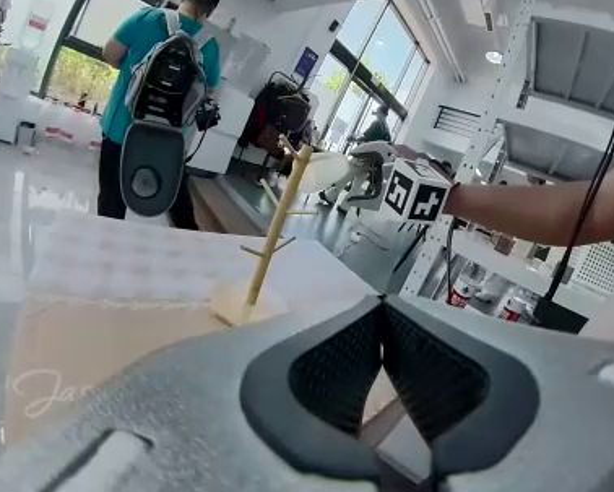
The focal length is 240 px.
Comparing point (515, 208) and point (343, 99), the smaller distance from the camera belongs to point (515, 208).
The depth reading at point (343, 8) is 280 cm.
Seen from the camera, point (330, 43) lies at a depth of 310 cm.
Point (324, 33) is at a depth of 295 cm.
